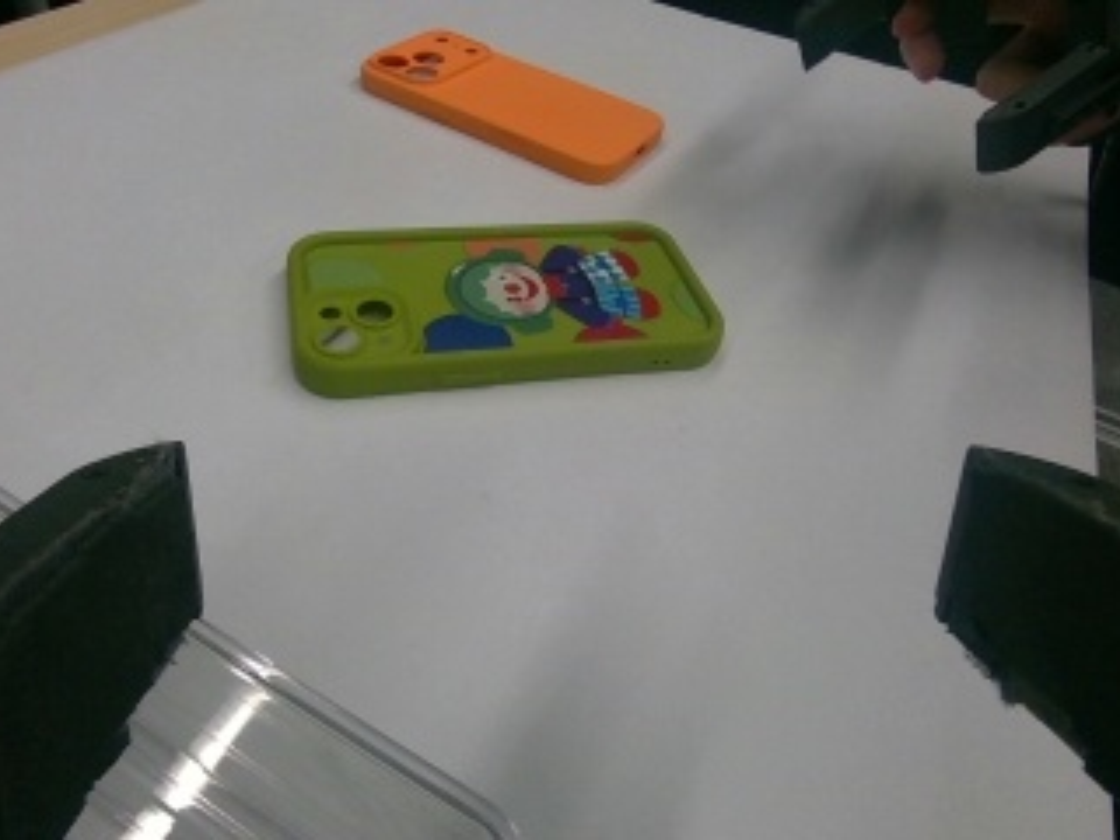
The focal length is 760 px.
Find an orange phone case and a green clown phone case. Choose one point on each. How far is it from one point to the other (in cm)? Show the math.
Orange phone case: at (533, 113), depth: about 37.9 cm
Green clown phone case: at (442, 306), depth: about 26.5 cm
Offset in the image plane: about 12.0 cm
Depth offset = 37.9 - 26.5 = 11.4 cm
Straight-line distance = sqrt(offset in the image plane^2 + depth offset^2) = sqrt(12.0^2 + 11.4^2) = 16.6 cm
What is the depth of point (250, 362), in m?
0.25
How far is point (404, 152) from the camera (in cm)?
35.7
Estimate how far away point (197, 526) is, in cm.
20.6
